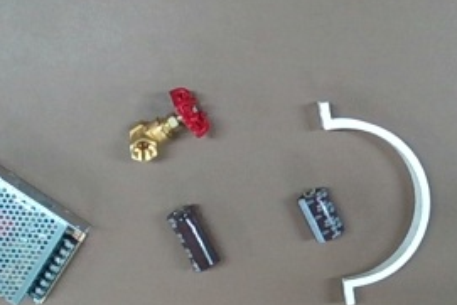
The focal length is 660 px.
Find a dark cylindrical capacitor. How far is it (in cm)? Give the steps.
Position in the image: (186, 224)
Edges: (178, 208), (209, 268)
Apparent size = √((209 − 178)² + (268 − 208)²) = 68 px
Physical size ≈ 6.5 cm
Depth = focal length × physical size / apparent size = 660 × 6.5 / 68 = 63.1 cm
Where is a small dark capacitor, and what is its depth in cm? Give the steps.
Position in the image: (324, 221)
Edges: (310, 191), (331, 239)
Apparent size = √((331 − 310)² + (239 − 191)²) = 52 px
Physical size ≈ 5.0 cm
Depth = focal length × physical size / apparent size = 660 × 5.0 / 52 = 63.5 cm
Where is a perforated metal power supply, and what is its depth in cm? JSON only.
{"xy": [2, 233], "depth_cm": 61.9}
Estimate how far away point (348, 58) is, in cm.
62.3
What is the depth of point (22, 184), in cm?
63.0
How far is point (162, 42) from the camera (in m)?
0.623
